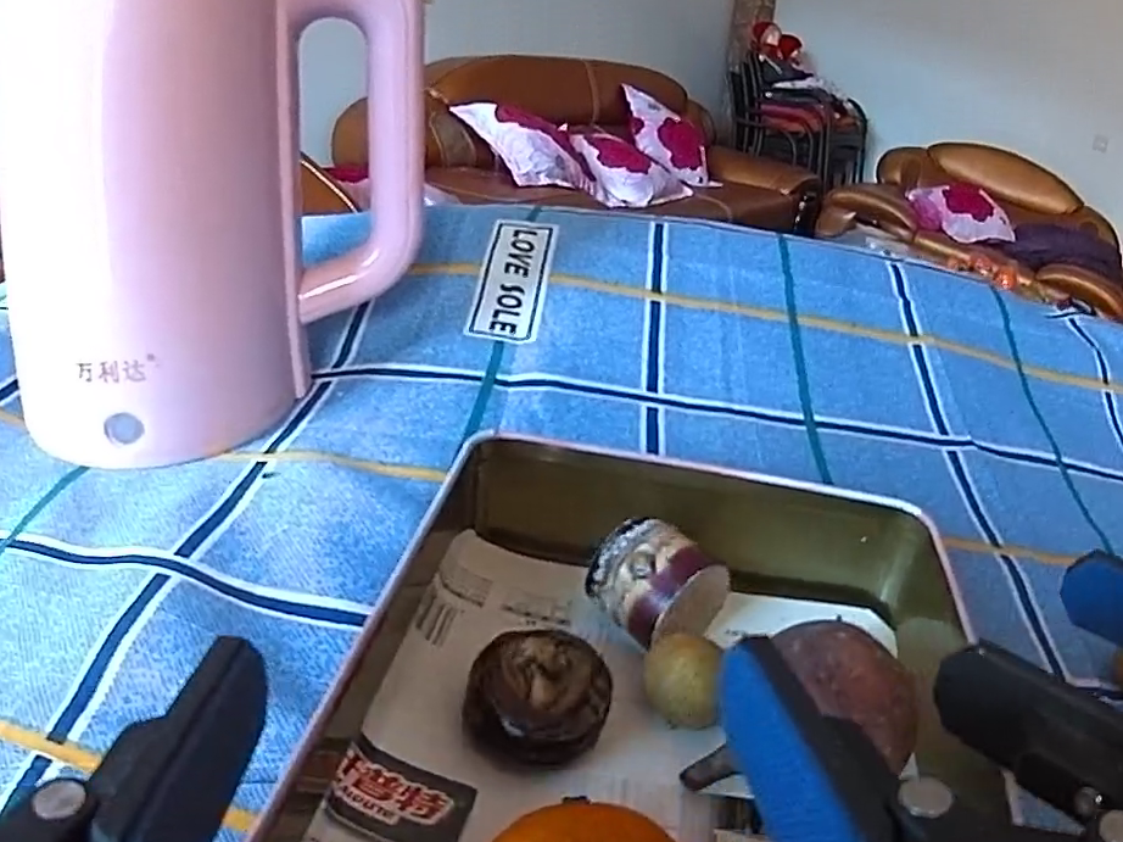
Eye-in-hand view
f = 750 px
Does the pink kettle @ (196,191) come after or before the image centre in a right-to-left scan?
Answer:
After
If a detector's box slid from the dark brown fruit @ (537,693) onto the pink kettle @ (196,191) by mistake, did it slide right or left?
Answer:
Left
If a gripper is opened to exactly fit the dark brown fruit @ (537,693) and then used on the pink kettle @ (196,191), would the opening be too narrow or too wide?
Answer:
Too narrow
